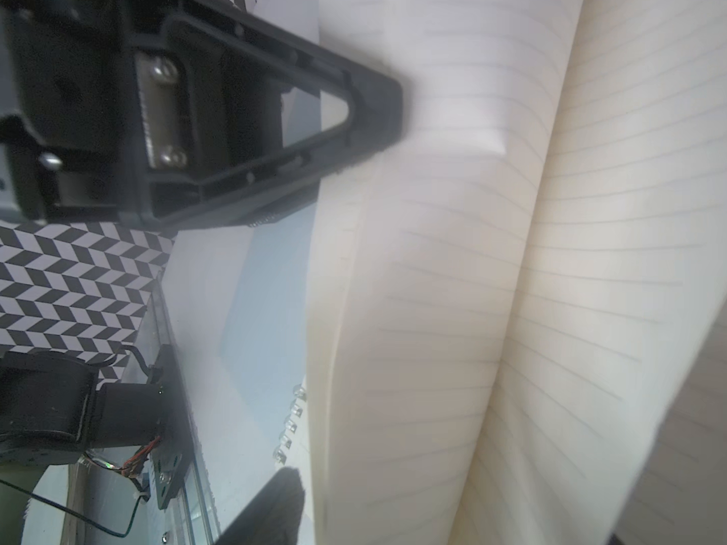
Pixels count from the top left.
If you swept your eyes up from the bottom edge of the picture, which of the page at (709, 62) or the larger notebook at (560, 273) would you come to first? the larger notebook
To push the page at (709, 62) away from the larger notebook at (560, 273), which side of the page at (709, 62) does my hand go on, left or right, from the camera's view? left
If someone pokes the left side of the page at (709, 62) from the camera's perspective, does it slide farther or closer with respect to the larger notebook at (560, 273)? farther
